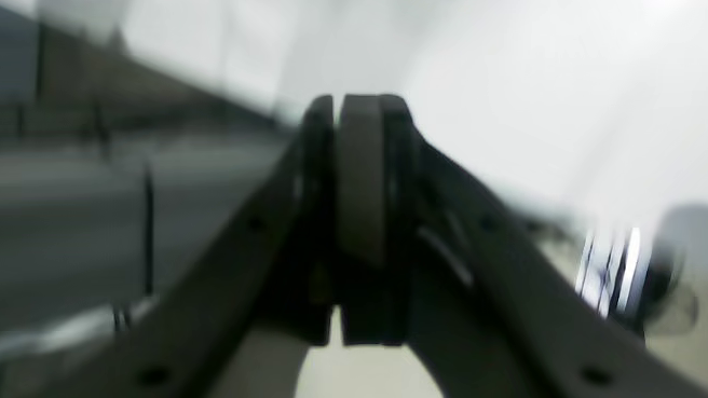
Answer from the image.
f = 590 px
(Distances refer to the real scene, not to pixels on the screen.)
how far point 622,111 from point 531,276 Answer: My estimate is 18.6 cm.
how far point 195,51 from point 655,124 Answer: My estimate is 28.7 cm.
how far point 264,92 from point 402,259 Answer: My estimate is 28.0 cm.
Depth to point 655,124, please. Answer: 22.6 cm or so.
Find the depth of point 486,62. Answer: Looks like 26.6 cm.
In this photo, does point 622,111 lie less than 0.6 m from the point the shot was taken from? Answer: Yes.
